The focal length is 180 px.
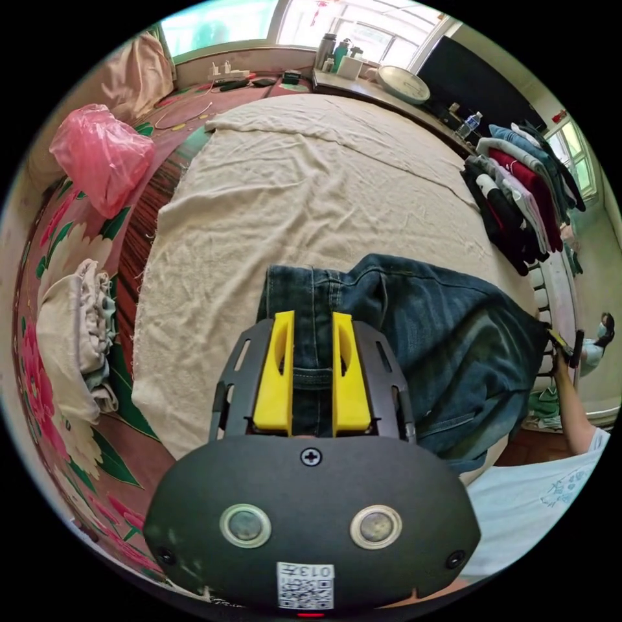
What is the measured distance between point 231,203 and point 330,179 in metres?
0.165

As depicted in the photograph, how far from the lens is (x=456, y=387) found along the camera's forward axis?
8.69 inches

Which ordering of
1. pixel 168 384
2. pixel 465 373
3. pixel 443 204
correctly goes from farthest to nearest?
pixel 443 204, pixel 465 373, pixel 168 384

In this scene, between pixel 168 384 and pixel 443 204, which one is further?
pixel 443 204

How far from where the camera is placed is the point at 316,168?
0.256 metres

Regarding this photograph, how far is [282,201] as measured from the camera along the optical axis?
0.757 ft

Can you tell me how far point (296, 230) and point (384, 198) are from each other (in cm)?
18.9

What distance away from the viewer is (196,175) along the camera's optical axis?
20.9 cm

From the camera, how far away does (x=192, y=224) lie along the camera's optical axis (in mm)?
197

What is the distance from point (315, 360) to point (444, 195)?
51.8cm

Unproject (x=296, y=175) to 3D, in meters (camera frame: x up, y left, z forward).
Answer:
(0.227, 0.028, 0.245)

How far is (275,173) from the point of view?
0.780 ft

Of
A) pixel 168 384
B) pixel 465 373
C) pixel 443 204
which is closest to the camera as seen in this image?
pixel 168 384

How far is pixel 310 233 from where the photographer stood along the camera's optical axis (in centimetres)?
23.2

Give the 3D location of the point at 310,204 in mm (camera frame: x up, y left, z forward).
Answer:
(162, 4, 240)

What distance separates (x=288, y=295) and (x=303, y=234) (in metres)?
0.097

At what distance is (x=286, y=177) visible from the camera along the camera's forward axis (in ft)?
0.789

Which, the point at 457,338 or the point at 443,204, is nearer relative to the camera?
the point at 457,338

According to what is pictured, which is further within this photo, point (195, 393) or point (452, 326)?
point (452, 326)

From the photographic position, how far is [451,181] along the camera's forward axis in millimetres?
372

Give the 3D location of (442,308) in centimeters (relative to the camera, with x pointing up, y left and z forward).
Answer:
(1.0, -19.8, 24.0)

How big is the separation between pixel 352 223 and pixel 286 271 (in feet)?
0.458

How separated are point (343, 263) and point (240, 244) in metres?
0.135
